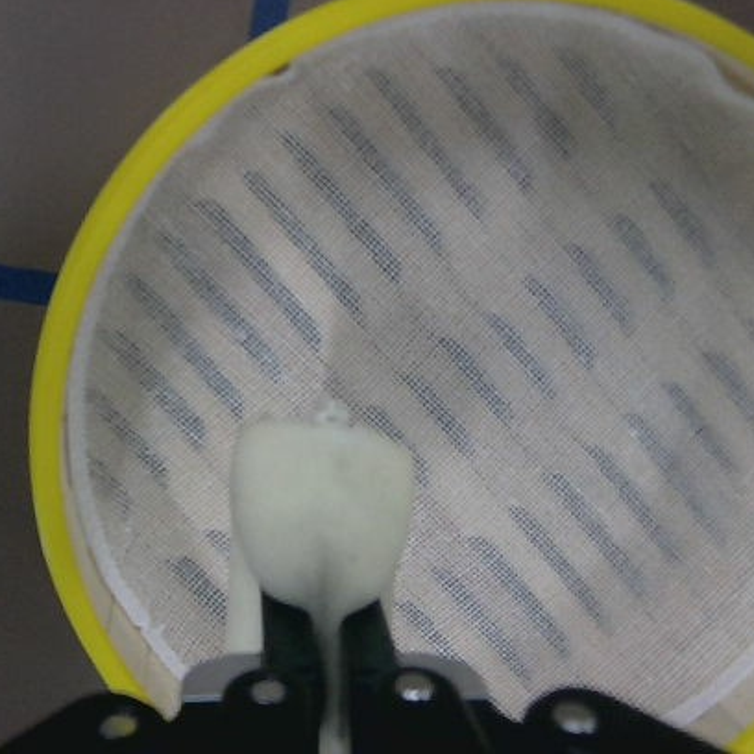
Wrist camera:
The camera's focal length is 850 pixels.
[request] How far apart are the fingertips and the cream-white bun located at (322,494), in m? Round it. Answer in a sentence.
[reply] The gap from the gripper tips to the cream-white bun located at (322,494) is around 0.03m.
